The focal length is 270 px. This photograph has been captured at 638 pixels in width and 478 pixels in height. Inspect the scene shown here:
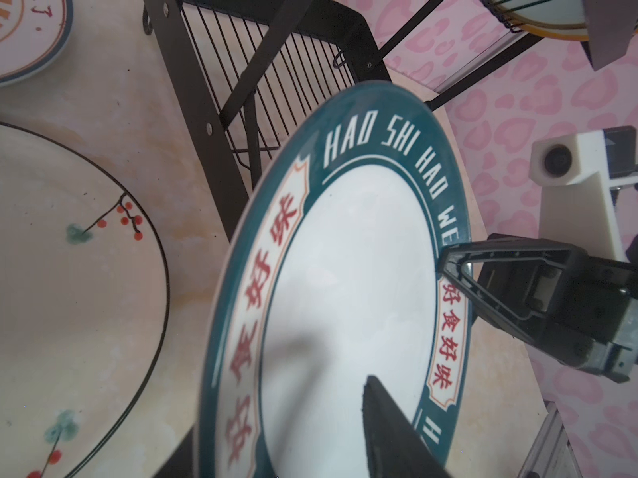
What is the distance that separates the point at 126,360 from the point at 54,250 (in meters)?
0.079

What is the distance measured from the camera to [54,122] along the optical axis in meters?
0.178

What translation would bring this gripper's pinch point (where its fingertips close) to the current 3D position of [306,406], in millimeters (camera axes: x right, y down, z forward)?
(3, 9, 9)

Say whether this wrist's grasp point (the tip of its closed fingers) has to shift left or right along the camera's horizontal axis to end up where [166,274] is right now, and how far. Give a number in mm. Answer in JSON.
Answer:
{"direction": "left", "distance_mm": 101}

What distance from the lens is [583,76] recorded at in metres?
0.562

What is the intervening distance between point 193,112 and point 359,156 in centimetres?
15.9

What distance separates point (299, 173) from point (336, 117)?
0.023 metres

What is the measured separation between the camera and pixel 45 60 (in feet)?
0.554

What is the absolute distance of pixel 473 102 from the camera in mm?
699

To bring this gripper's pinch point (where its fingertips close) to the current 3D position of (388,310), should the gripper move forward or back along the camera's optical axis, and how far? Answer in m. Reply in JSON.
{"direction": "forward", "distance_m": 0.057}

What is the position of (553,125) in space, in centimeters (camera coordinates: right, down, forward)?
(49.0, -22.3, 59.9)

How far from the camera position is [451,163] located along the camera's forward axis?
0.163 m

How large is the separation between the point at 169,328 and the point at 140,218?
0.257 feet

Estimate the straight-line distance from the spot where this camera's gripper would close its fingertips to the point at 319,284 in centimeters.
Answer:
3.7

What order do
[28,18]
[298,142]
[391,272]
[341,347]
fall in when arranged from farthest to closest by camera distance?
[28,18]
[391,272]
[341,347]
[298,142]

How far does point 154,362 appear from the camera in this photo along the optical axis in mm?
166

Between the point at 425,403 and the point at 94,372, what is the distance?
0.671 ft

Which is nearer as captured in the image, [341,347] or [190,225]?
[341,347]

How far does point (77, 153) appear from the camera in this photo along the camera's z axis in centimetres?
16.6

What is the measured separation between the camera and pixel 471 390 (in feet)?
1.407

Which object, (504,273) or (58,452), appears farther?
(504,273)

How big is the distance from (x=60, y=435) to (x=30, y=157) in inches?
6.07

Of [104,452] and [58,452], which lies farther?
[104,452]

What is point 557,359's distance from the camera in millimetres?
177

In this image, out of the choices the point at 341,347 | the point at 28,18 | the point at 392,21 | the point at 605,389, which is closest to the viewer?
the point at 341,347

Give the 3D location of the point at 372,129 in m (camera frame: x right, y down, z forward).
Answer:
(0.020, -0.040, 0.107)

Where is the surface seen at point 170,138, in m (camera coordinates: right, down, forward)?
(-0.132, -0.084, 0.229)
